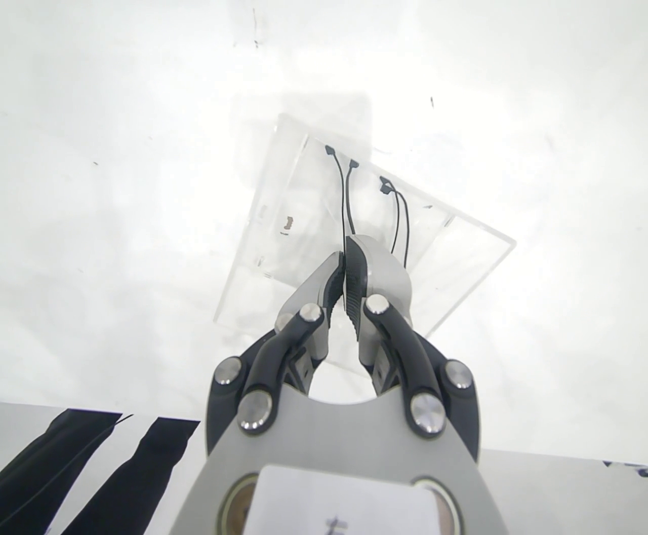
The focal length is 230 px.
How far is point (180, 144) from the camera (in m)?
0.107
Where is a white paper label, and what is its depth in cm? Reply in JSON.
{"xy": [293, 500], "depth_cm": 4.4}
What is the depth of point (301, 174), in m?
0.111
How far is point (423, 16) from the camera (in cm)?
8.5
